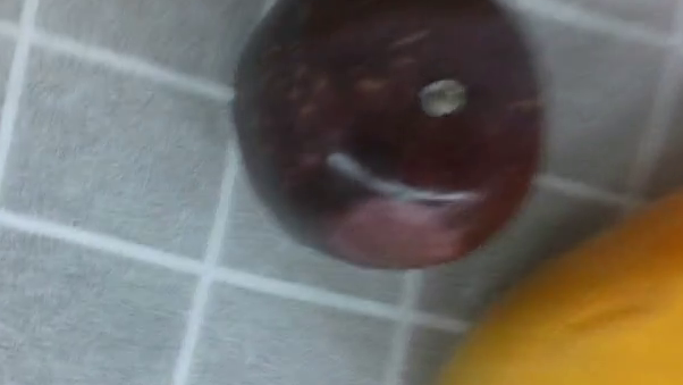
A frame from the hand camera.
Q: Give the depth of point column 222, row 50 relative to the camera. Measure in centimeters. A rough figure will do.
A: It's about 23 cm away.
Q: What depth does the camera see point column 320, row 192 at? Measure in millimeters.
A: The depth is 195 mm.
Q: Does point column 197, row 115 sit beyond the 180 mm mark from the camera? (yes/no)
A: Yes
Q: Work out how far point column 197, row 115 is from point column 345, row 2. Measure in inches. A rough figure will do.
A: Approximately 2 in.
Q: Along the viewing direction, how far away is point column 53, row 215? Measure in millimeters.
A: Around 219 mm.
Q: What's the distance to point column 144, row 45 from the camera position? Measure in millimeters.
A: About 222 mm.
